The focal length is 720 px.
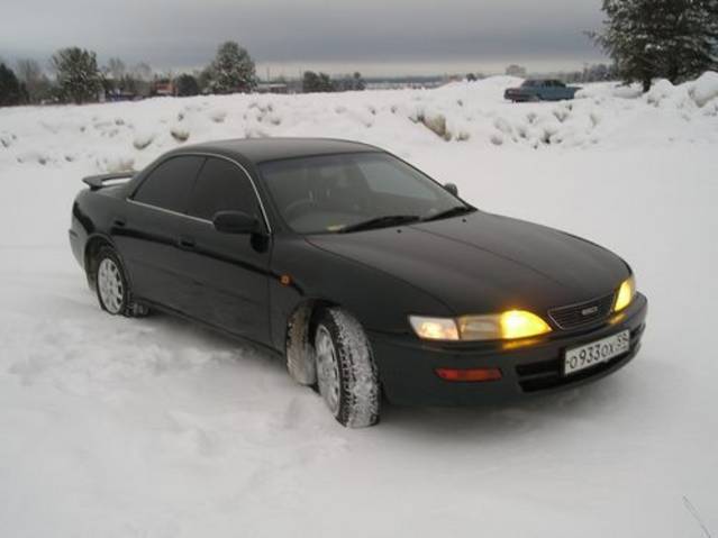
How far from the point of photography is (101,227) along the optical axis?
5.47 meters

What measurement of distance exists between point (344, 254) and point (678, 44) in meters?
30.8

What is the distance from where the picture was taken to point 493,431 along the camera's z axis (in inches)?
136

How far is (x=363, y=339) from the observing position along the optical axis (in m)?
3.40

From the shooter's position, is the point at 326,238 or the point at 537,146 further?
the point at 537,146

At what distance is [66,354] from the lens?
4.48m

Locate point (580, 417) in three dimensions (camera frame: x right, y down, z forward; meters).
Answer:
(1.08, 0.73, 3.52)

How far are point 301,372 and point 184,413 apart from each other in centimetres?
64

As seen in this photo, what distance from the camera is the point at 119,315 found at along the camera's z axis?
544 centimetres

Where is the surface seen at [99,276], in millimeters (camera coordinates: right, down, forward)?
(-2021, 61, 5592)

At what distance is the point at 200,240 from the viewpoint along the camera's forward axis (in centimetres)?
444

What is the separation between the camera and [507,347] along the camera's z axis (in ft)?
10.2

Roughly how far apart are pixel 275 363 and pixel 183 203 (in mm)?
1246

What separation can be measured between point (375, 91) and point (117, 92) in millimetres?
49791

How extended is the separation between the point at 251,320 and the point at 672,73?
30.4 metres

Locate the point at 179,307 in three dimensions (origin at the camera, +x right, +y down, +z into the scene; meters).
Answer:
(-1.19, 0.25, 4.75)

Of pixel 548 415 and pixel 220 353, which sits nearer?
pixel 548 415

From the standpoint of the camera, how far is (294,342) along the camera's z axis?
3.84m

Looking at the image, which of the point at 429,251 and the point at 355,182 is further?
the point at 355,182

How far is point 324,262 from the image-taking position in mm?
3639

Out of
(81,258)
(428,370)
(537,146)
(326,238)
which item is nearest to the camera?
(428,370)

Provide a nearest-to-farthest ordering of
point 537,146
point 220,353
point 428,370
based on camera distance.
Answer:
point 428,370 < point 220,353 < point 537,146

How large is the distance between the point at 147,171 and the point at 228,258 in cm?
151
